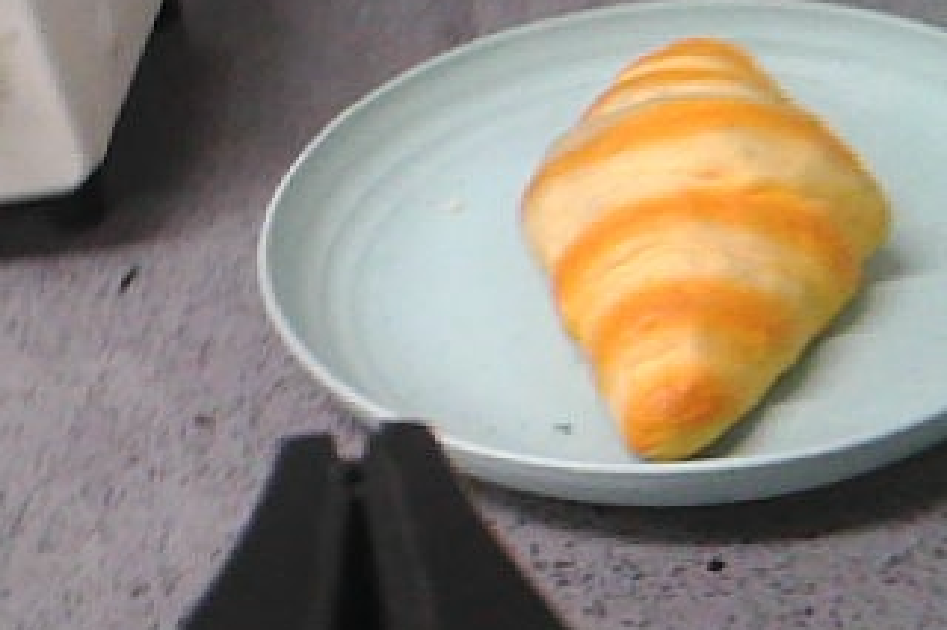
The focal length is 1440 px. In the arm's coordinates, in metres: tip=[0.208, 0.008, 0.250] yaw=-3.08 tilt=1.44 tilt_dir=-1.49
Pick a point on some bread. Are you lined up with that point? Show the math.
Bread: at (705, 226)
Spot straight below the gripper: below the image
Gap right in the image ≈ 0.056 m
Gap up in the image ≈ 0.178 m
Image right, in the arm's axes = (cos(yaw), sin(yaw)) = (cos(-3.08), sin(-3.08)) = (-0.998, -0.062)
Image up, in the arm's axes = (-sin(yaw), cos(yaw)) = (0.062, -0.998)
Move = gap right × image right + gap up × image up = 0.056 × (-0.998, -0.062) + 0.178 × (0.062, -0.998) = (-0.045, -0.181) m
Goal = tip + move = (0.208, 0.008) + (-0.045, -0.181) = (0.163, -0.173) m
Distance to move = √((-0.045)² + (-0.181)²) = 0.187 m
Lined up (within 0.02 m)? 0.187 ≥ 0.02, so no
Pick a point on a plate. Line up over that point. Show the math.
Plate: at (403, 285)
Spot straight below the gripper: below the image
Gap right in the image ≈ -0.016 m
Gap up in the image ≈ 0.227 m
Image right, in the arm's axes = (cos(yaw), sin(yaw)) = (cos(-3.08), sin(-3.08)) = (-0.998, -0.062)
Image up, in the arm's axes = (-sin(yaw), cos(yaw)) = (0.062, -0.998)
Move = gap right × image right + gap up × image up = -0.016 × (-0.998, -0.062) + 0.227 × (0.062, -0.998) = (0.030, -0.226) m
Goal = tip + move = (0.208, 0.008) + (0.030, -0.226) = (0.238, -0.218) m
Distance to move = √(0.030² + (-0.226)²) = 0.228 m
Lined up to begin with (within 0.02 m)? 0.228 ≥ 0.02, so no
